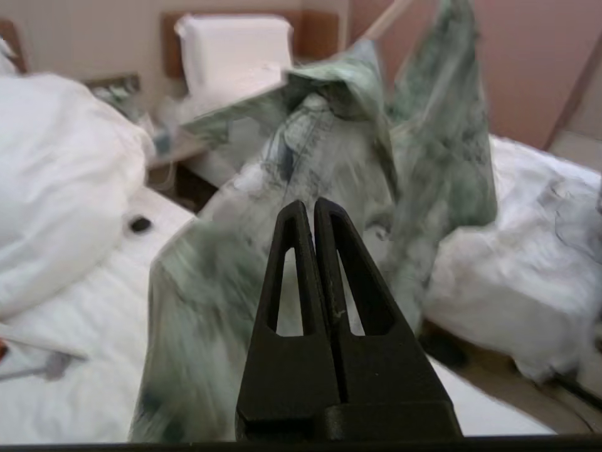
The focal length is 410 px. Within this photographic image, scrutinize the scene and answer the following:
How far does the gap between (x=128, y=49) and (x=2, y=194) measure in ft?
4.43

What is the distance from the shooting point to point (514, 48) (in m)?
2.48

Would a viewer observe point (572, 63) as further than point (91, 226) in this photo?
Yes

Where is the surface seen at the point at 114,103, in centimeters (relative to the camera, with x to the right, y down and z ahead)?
(-88.5, -57.7, 186.6)

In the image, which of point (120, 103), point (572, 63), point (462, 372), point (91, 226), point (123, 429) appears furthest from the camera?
point (572, 63)

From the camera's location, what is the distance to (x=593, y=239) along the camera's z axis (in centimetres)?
134.4

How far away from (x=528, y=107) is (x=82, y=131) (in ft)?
8.47

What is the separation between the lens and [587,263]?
4.129ft

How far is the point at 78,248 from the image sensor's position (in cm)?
91.8

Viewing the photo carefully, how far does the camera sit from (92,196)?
964mm

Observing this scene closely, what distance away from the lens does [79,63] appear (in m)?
1.73

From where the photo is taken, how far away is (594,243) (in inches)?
52.35

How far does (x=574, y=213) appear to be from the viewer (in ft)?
4.74

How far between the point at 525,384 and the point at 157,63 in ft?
7.16

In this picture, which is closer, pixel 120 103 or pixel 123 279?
pixel 123 279

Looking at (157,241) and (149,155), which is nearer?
(157,241)

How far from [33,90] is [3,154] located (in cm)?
28.6

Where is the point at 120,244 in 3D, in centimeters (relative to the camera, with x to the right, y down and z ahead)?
(-49.3, 5.1, 107.4)

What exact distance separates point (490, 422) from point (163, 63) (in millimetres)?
2060

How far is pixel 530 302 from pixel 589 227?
1.372ft

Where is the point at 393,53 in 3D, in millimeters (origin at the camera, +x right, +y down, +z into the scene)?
(600, -1131, 2721)

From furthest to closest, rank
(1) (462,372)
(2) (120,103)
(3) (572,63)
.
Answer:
(3) (572,63), (2) (120,103), (1) (462,372)

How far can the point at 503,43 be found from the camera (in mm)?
2482
